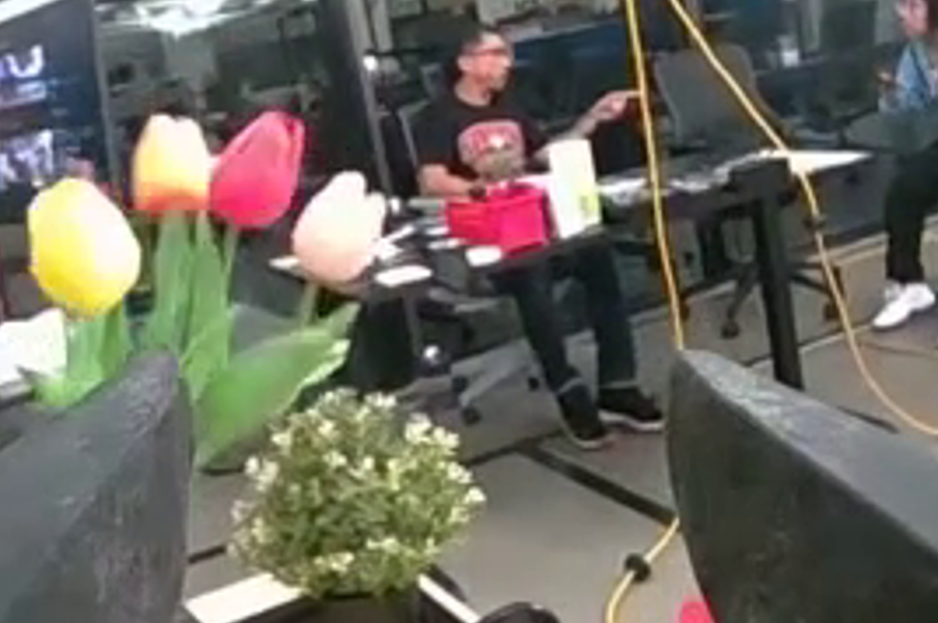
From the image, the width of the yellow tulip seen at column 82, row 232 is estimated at 4 centimetres.
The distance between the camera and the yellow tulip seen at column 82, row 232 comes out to 37 centimetres.
